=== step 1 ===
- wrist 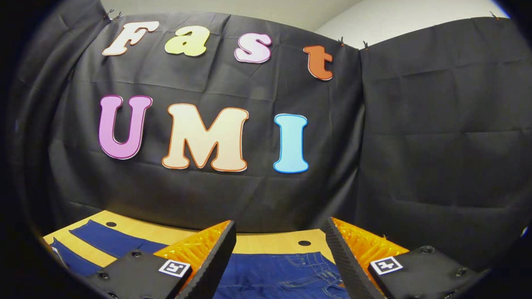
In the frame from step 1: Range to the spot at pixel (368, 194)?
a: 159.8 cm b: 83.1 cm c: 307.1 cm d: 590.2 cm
b
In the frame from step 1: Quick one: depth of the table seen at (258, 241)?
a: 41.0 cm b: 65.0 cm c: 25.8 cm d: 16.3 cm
b
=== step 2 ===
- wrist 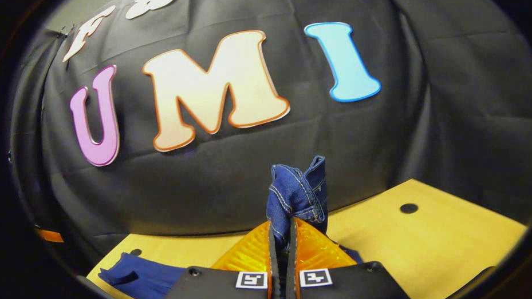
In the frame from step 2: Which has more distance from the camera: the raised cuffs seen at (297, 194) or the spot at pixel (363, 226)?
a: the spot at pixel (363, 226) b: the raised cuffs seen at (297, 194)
a
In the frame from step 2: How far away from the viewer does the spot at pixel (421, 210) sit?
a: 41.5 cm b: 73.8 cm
a
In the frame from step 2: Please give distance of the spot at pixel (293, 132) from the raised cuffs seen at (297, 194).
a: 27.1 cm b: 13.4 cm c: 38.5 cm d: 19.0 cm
c
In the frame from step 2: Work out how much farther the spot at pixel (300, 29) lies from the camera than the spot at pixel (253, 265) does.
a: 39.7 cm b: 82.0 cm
a
